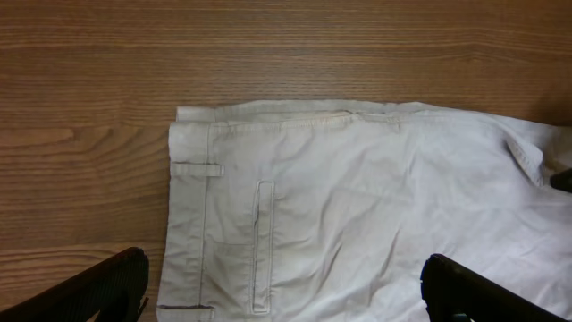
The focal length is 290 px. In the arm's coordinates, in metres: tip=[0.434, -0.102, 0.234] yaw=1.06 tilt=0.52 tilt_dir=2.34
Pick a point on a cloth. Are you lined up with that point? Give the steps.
Cloth: pixel (328, 189)
Where the gripper would land: (252, 200)
Error right in the picture ≈ 0.085 m
Error up in the picture ≈ 0.013 m
Picture right, in the arm's axes = (cos(yaw), sin(yaw)) = (cos(1.06), sin(1.06)) = (0.489, 0.872)
Picture up, in the arm's axes = (-sin(yaw), cos(yaw)) = (-0.872, 0.489)
Move = error right × picture right + error up × picture up = 0.085 × (0.489, 0.872) + 0.013 × (-0.872, 0.489) = (0.030, 0.080) m
Goal = tip + move = (0.434, -0.102) + (0.030, 0.080) = (0.464, -0.022) m
Length of the move = √(0.030² + 0.080²) = 0.085 m
Lined up (within 0.02 m)? 0.085 ≥ 0.02, so no
